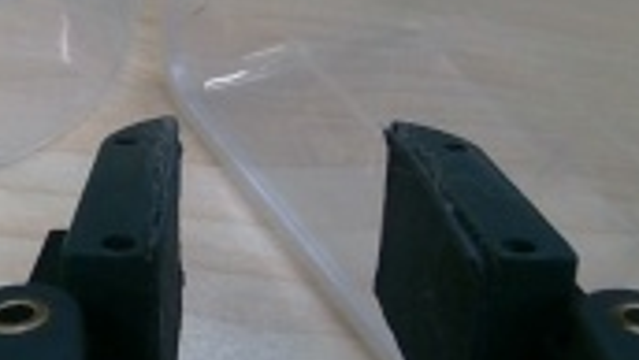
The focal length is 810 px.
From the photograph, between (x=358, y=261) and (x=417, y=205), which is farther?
(x=358, y=261)

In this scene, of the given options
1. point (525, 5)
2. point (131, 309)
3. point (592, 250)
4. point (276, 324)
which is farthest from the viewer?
point (525, 5)

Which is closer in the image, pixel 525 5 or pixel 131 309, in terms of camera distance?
pixel 131 309

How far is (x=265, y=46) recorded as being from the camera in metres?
0.196

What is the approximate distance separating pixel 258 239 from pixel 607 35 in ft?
0.368

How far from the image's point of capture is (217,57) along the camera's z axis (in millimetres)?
191

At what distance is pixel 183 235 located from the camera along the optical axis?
0.529ft

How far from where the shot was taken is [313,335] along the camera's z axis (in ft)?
0.502

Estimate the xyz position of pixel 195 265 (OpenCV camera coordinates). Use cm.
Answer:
(-2.5, 1.7, 15.7)

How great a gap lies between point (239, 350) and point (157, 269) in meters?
0.077

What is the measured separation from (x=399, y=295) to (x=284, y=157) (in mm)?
82

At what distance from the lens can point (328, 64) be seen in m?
0.195

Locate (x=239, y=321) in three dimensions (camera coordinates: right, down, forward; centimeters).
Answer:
(-1.5, 2.7, 15.3)

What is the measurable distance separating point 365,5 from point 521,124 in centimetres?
5.0

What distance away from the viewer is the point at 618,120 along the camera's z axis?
200mm

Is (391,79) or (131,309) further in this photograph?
(391,79)

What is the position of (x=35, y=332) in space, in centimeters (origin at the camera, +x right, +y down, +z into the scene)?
(-2.4, 1.3, 6.7)

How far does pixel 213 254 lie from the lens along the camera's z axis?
6.29 inches

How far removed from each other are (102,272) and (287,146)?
10.7cm

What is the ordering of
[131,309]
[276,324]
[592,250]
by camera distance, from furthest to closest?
1. [592,250]
2. [276,324]
3. [131,309]

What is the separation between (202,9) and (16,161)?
0.063 m

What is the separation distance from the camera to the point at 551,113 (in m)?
0.197

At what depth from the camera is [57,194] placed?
162 millimetres
